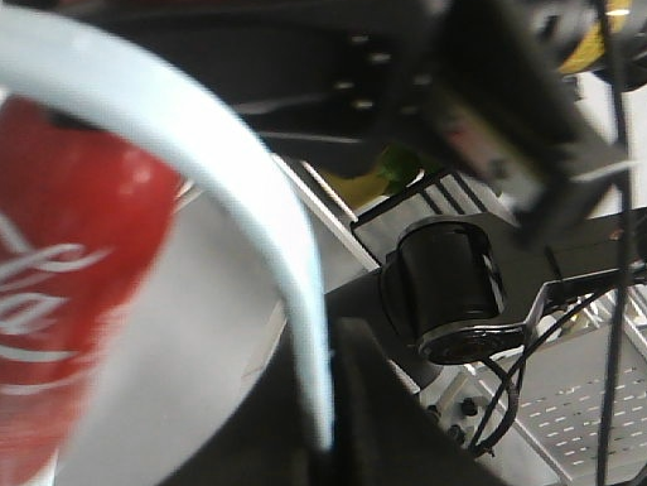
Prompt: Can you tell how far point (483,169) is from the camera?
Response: 13.8 centimetres

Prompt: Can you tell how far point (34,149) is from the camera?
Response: 11.1 centimetres

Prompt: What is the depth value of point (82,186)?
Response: 11.3 centimetres

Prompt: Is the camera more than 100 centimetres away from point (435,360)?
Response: no

